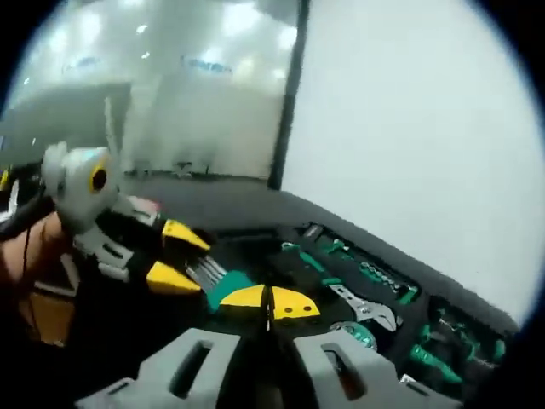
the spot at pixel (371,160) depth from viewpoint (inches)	20
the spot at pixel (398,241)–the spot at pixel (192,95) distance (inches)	36
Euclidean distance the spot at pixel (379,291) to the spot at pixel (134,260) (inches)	11
